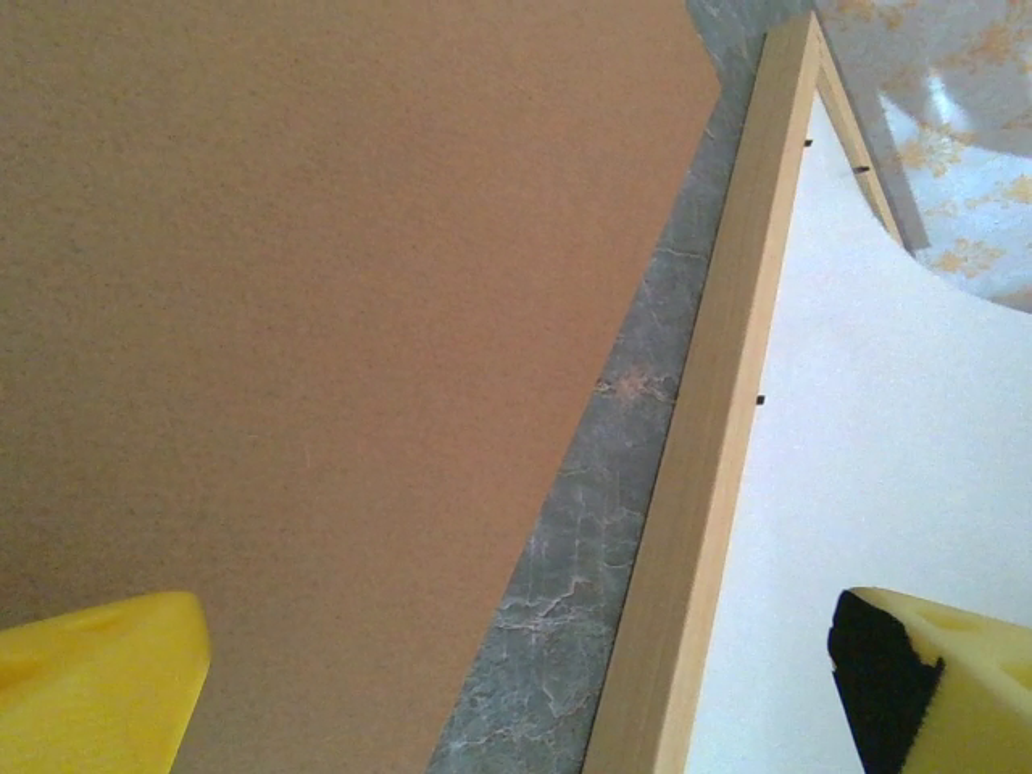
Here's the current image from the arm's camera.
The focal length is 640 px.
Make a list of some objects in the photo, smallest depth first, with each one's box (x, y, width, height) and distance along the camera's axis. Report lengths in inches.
brown fiberboard sheet: [0, 0, 718, 774]; 5.6 in
wooden picture frame: [582, 13, 319, 761]; 8.2 in

